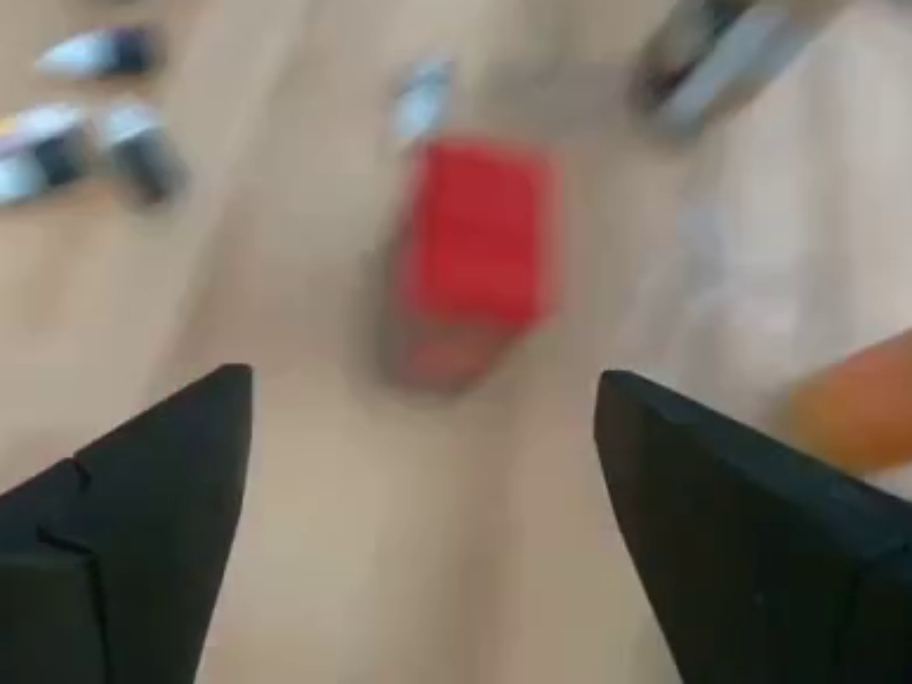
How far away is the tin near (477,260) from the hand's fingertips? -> About 13.2 centimeters straight-line.
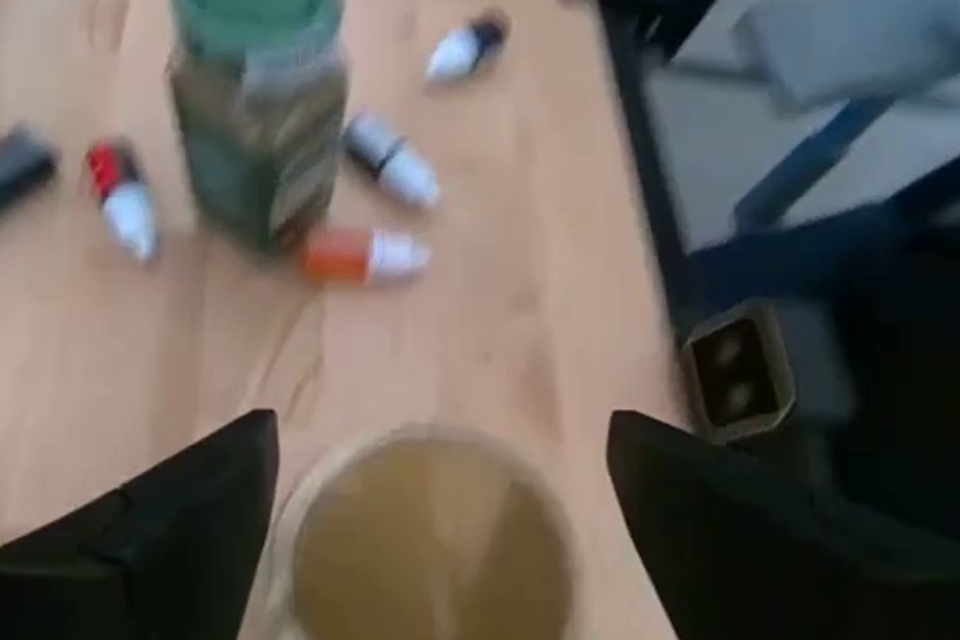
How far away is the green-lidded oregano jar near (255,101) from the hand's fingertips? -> About 11.4 centimeters straight-line.
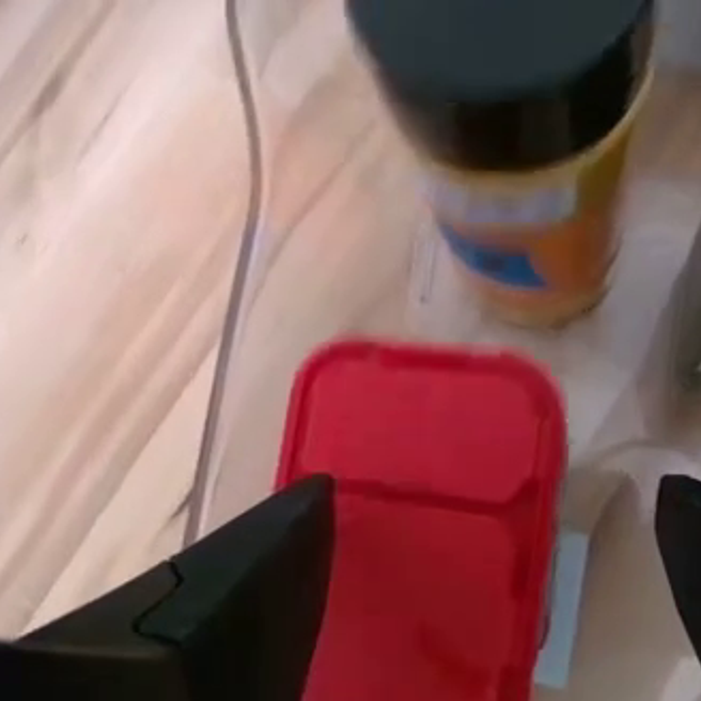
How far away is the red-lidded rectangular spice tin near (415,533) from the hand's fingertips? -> About 1.4 centimeters straight-line.
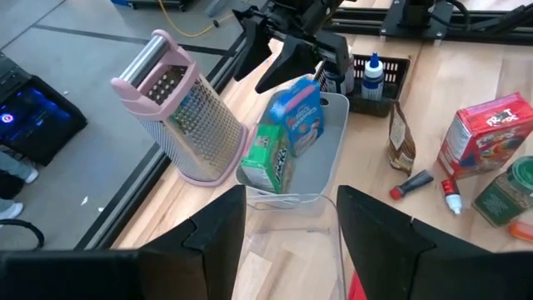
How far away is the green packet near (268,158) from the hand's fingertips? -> About 25.8 centimeters straight-line.
